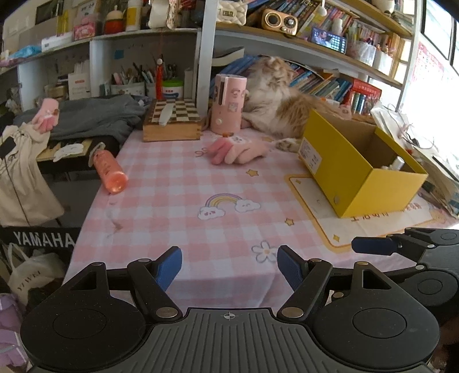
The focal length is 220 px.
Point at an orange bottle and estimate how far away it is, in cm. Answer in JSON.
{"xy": [108, 169], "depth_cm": 31.4}
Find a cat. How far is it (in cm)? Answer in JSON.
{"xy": [286, 100], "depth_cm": 59.1}
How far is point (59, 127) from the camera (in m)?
0.438
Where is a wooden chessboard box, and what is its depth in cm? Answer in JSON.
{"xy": [172, 120], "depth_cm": 49.1}
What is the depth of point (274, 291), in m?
0.282
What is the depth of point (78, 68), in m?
0.578
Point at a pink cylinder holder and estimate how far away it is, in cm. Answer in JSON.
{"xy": [227, 105], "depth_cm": 51.2}
